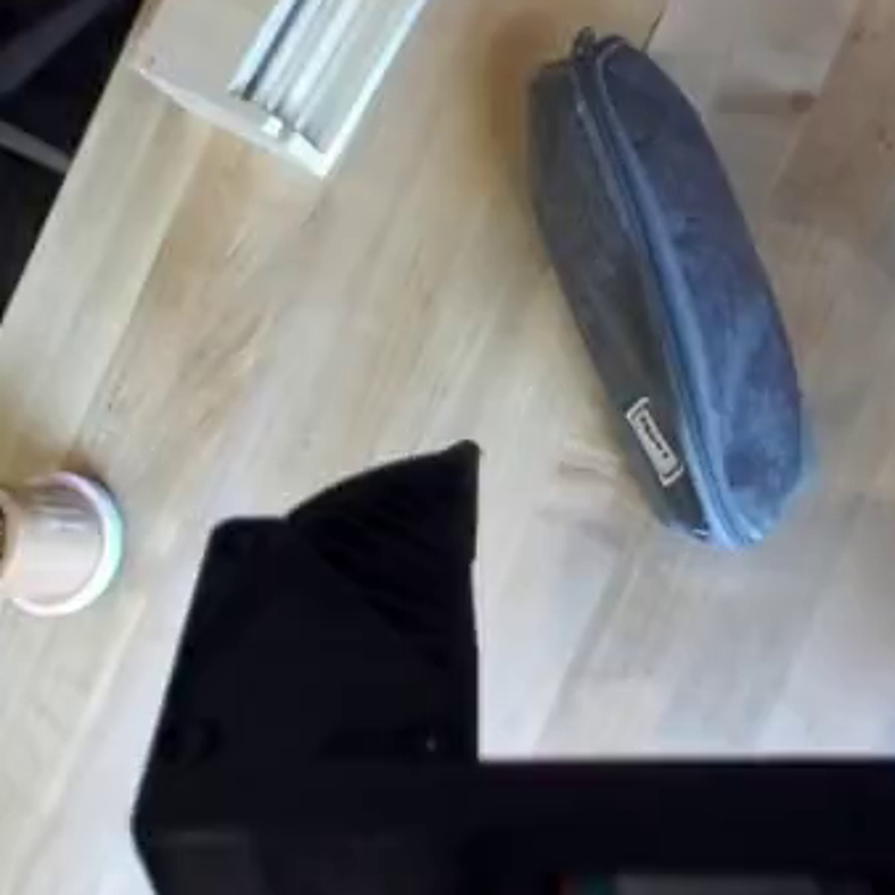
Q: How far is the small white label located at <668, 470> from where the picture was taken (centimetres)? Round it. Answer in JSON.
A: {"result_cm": 41}
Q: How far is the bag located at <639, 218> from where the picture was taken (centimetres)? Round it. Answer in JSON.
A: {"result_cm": 39}
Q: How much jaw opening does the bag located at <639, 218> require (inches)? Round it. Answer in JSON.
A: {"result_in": 3}
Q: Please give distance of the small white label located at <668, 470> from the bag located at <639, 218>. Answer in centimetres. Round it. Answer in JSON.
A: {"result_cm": 11}
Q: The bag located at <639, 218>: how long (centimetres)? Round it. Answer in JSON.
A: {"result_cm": 23}
